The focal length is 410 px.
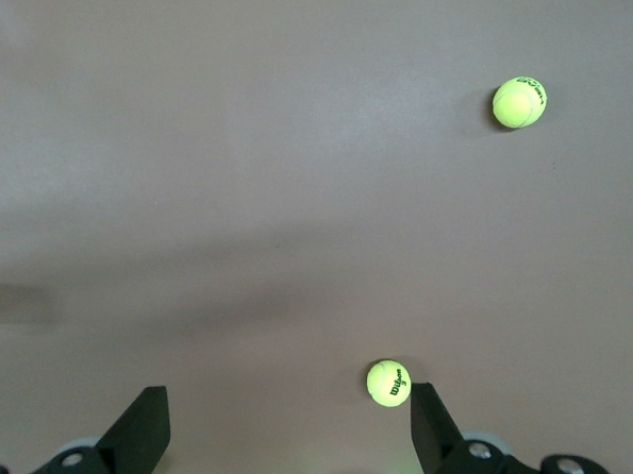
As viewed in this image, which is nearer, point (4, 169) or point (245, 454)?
point (4, 169)

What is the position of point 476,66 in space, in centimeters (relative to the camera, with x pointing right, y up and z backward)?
(22.9, 24.6, -59.0)

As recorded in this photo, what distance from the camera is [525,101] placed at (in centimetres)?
54.3

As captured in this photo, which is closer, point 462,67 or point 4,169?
point 462,67

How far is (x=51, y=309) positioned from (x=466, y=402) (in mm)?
704

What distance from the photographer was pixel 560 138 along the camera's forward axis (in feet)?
1.98

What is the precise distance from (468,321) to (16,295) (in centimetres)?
73.6

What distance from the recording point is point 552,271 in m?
0.64

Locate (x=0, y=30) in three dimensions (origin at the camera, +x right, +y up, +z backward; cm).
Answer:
(-45.8, 30.0, -59.7)

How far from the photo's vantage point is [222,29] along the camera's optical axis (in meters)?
0.59

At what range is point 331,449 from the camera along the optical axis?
703 millimetres

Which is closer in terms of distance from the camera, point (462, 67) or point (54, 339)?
point (462, 67)

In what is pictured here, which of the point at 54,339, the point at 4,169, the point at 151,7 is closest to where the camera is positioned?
the point at 151,7

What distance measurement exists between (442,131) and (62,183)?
58.4 cm

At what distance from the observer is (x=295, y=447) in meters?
0.70

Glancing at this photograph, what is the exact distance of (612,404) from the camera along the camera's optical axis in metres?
0.67

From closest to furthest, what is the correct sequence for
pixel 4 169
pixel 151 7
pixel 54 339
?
1. pixel 151 7
2. pixel 4 169
3. pixel 54 339

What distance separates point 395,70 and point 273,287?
373 millimetres

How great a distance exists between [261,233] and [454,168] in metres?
0.31

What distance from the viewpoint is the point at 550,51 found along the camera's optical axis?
1.914 ft

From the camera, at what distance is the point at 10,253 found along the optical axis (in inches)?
25.79

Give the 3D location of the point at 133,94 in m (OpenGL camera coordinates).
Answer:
(-0.271, 0.212, -0.608)

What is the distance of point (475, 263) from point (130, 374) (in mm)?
595
